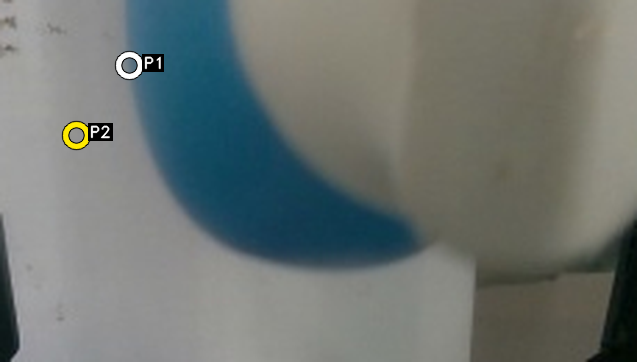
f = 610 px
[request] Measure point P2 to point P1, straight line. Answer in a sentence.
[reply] A string stretched from point P2 to point P1 would measure 43 mm.
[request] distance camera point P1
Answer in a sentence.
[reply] In this image, the depth of point P1 is roughly 277 mm.
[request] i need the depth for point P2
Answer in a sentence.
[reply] Point P2 sits 280 mm from the camera.
